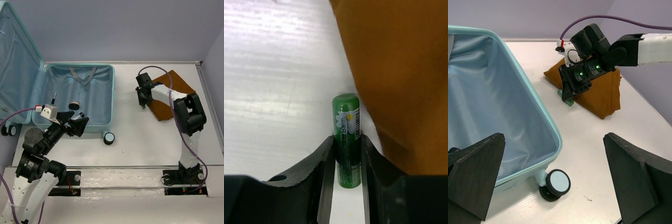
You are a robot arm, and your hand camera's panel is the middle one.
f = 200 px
Who's farther from the camera here, pixel (446,200) or the brown cloth located at (435,67)?
Answer: The brown cloth located at (435,67).
Who's farther from the camera here, pixel (404,89) or pixel (346,216)?
Answer: Pixel (346,216).
Who's farther from the camera here, pixel (300,135) or pixel (343,108)?
Answer: Pixel (300,135).
Who's farther from the camera here, pixel (431,19) or pixel (325,73)?
Answer: Pixel (325,73).
What's the camera's distance to the green tube located at (345,119)? Report lengths in centimeters.
Answer: Approx. 12.4cm.
Distance of the brown cloth located at (435,67) relative to the green tube located at (345,119)? Report lengths in centimeters.
Answer: Approx. 6.2cm.
